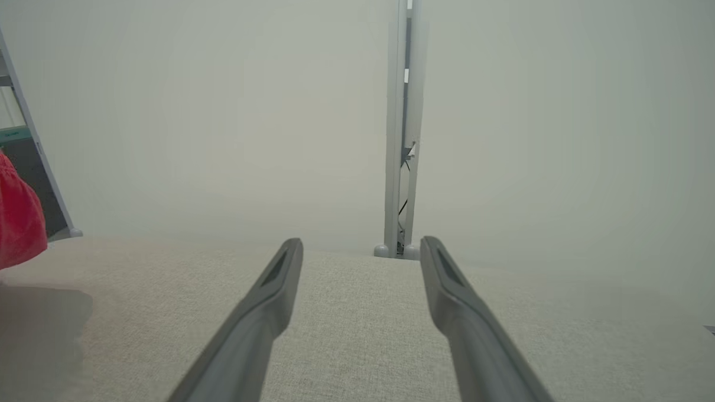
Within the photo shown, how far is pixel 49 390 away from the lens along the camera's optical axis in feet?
0.722

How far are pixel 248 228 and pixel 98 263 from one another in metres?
0.378

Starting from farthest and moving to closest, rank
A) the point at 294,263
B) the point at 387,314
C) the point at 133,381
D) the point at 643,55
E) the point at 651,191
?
the point at 651,191, the point at 643,55, the point at 387,314, the point at 133,381, the point at 294,263

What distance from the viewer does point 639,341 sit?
0.914 feet

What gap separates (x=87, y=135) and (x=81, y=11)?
11.79 inches

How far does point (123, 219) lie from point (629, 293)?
3.829ft

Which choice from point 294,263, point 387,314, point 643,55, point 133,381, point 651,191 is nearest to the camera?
point 294,263

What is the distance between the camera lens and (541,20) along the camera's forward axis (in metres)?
0.545

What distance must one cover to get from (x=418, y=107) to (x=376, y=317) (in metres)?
0.478

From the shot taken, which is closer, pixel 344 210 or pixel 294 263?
pixel 294 263

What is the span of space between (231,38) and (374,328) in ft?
2.176

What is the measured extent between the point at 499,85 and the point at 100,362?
0.732 m

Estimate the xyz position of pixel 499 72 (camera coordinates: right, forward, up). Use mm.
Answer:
(280, 587, 254)

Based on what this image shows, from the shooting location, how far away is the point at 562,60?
0.559 m

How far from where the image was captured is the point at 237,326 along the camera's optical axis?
6.7cm

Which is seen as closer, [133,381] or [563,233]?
[133,381]

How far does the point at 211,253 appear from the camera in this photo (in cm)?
46.6

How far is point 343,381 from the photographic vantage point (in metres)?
0.232

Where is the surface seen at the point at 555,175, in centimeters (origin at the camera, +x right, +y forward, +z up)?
(42.4, 62.3, 5.5)

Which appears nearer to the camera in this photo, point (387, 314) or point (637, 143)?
point (387, 314)

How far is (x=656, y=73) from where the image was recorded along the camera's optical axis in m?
0.531

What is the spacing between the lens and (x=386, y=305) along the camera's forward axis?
0.327 m

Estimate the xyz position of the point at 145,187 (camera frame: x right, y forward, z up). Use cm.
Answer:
(-58.9, 80.1, 3.7)
